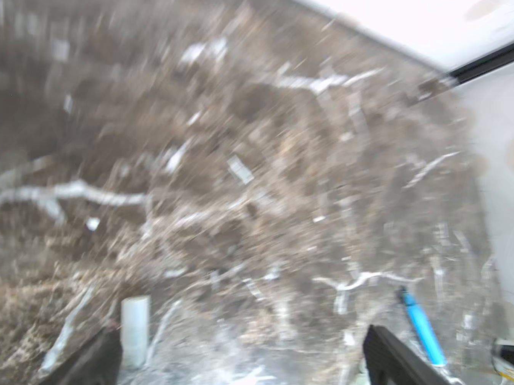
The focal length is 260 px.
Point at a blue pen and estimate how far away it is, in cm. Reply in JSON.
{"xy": [424, 328], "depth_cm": 33.2}
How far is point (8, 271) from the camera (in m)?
0.136
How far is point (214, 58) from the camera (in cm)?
22.9
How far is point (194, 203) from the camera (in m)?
0.199
